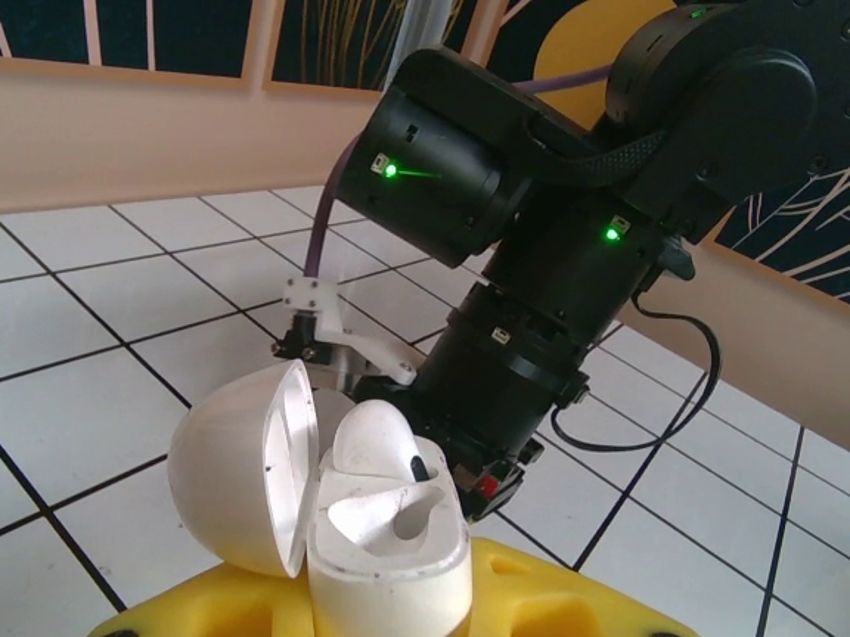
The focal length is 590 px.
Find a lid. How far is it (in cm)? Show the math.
Pixel: (245, 448)
Edges: (243, 378), (243, 566)
Span in pixels = 566 - 378 = 188 px
Actual span ~ 2.4 cm
Distance = focal length * actual span / span in pixels = 590 * 2.4 / 188 = 7.5 cm
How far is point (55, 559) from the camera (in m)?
0.26
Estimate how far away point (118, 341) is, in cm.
38.9
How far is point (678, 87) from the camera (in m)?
0.18
